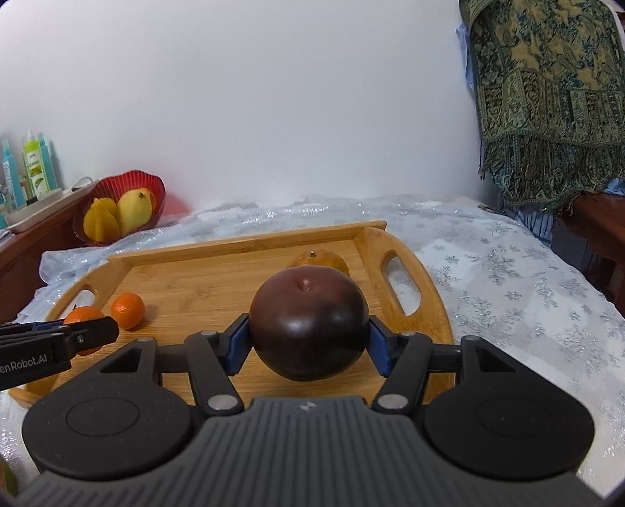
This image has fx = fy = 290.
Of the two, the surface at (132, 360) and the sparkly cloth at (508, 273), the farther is the sparkly cloth at (508, 273).
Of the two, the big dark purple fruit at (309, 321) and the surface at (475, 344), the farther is the big dark purple fruit at (309, 321).
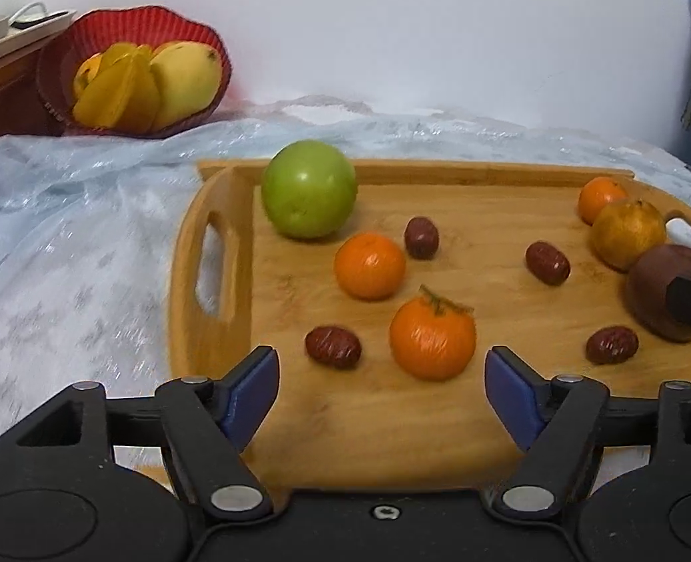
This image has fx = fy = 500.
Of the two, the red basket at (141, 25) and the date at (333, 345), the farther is the red basket.
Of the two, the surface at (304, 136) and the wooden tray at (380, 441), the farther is the surface at (304, 136).
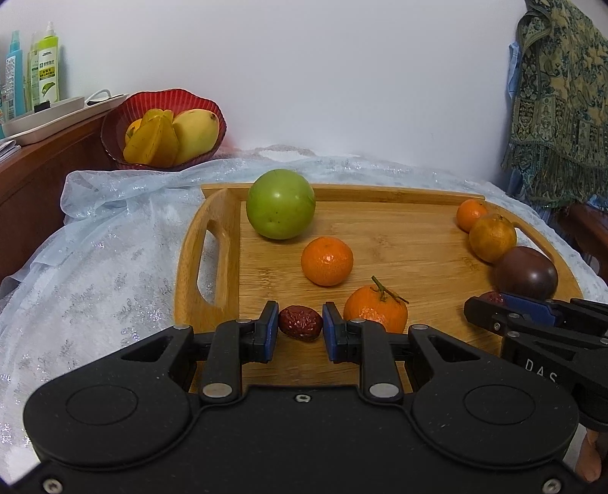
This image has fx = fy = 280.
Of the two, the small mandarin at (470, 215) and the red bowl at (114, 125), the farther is the red bowl.
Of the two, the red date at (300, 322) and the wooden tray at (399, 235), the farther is the wooden tray.
